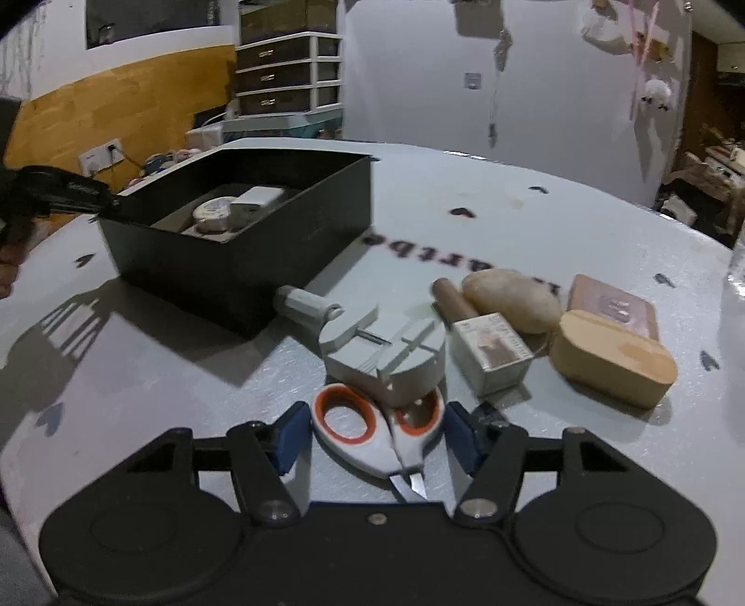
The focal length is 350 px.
1. How do I get the brown cylinder at column 454, row 308 to the location of the black box at column 226, row 283? Answer in camera directions: left/right, up/down, forward/back.
a) left 5.2 in, up 0.5 in and back 1.1 in
b) right 5.2 in, up 0.5 in and back 1.1 in
a
2. Left or right: which way does the black box at column 226, row 283 travel to reach the white charger block at column 492, row 356 in this shot?
a) right
b) left
a
3. Would a 3 in gap between the fingers be too small for the white charger block at column 492, row 356?
a) No
b) Yes
a
